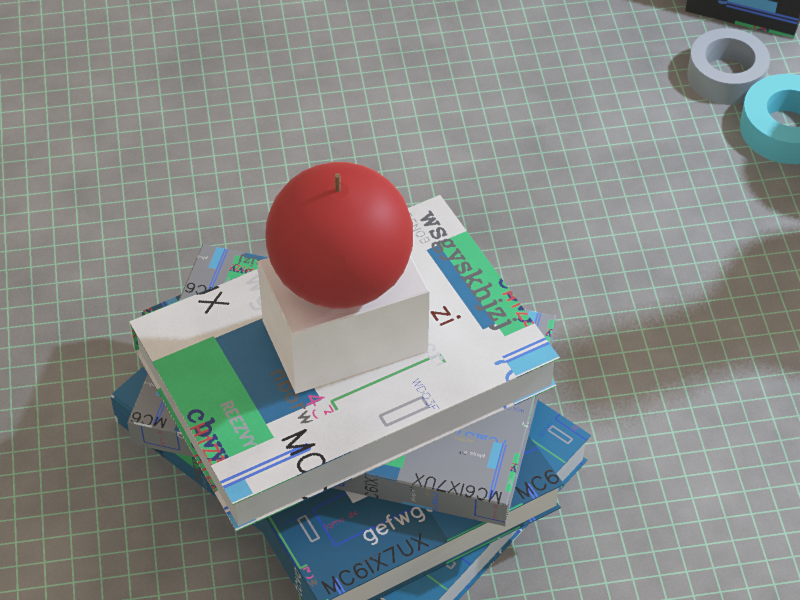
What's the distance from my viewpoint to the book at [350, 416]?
902 mm
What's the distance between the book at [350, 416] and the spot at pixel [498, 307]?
101 mm
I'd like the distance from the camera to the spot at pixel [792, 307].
1065 mm
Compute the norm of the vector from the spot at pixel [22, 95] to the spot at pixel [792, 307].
498 mm
